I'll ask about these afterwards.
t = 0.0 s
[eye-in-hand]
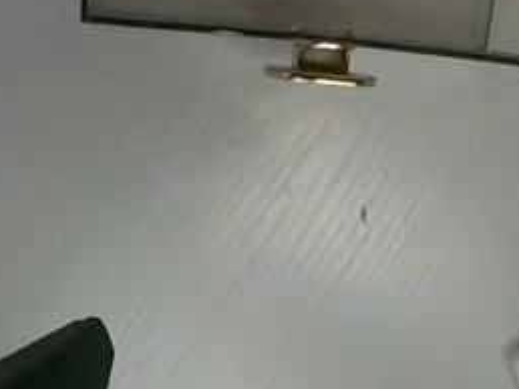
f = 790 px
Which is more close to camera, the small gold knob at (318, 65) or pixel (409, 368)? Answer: small gold knob at (318, 65)
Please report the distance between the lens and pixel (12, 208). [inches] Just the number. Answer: 12.1
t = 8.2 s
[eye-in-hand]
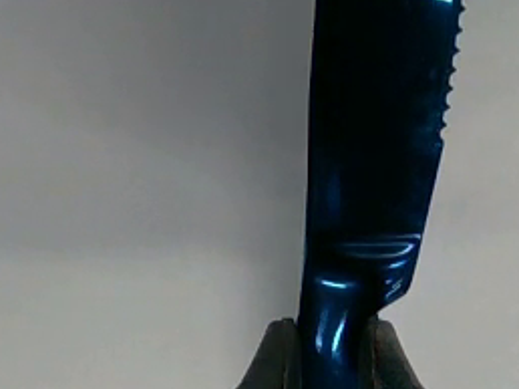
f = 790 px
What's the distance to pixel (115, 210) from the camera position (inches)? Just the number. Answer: 6.9
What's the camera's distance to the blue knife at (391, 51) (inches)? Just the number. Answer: 4.2
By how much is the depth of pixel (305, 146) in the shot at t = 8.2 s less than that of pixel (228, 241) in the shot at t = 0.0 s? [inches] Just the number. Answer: 6.2
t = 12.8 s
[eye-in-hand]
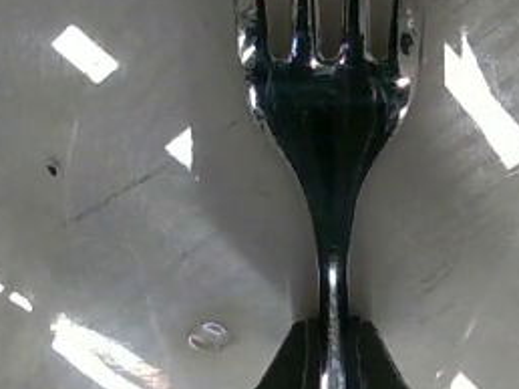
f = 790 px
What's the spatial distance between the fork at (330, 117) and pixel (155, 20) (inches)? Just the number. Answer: 1.1
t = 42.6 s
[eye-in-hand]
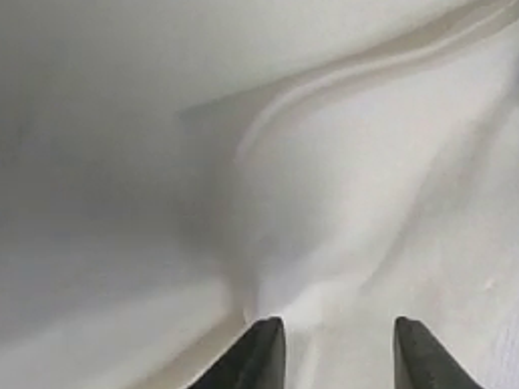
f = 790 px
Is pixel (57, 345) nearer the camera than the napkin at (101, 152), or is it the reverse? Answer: napkin at (101, 152)
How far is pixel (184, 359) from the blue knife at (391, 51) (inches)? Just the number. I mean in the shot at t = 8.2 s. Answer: 4.7
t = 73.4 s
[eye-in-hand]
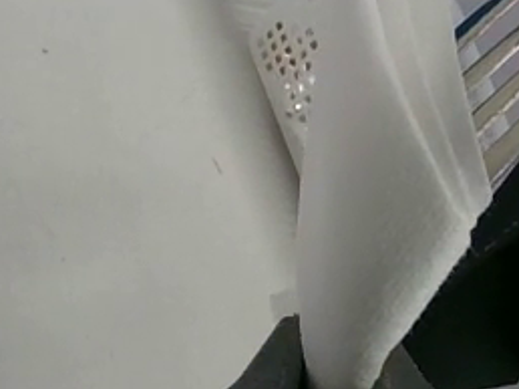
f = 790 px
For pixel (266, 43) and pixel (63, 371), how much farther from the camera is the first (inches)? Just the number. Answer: 9.6
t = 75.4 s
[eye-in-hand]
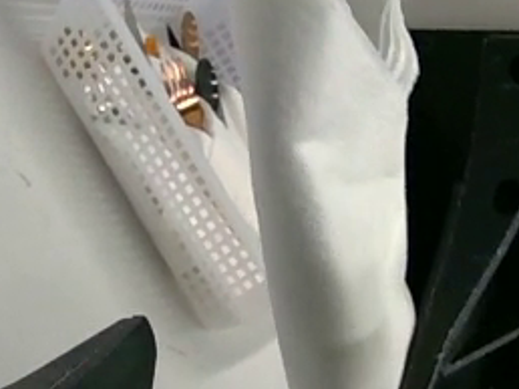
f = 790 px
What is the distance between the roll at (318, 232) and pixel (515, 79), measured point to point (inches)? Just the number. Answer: 3.7
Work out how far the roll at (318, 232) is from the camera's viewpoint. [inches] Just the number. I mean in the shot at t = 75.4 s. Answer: 5.6
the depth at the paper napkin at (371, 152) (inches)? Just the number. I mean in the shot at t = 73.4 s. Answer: 4.4
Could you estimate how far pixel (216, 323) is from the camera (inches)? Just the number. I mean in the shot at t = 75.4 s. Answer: 25.7
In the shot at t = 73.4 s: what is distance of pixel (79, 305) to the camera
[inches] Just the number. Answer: 17.3
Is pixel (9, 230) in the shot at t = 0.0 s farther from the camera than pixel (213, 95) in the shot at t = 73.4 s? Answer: no
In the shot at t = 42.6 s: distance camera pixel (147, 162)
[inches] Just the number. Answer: 5.5
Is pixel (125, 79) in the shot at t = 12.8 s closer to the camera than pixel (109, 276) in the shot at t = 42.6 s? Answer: yes
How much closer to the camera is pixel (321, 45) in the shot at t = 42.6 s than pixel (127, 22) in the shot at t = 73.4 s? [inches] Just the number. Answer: 16.7
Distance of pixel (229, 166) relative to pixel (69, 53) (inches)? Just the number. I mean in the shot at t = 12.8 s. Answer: 1.2
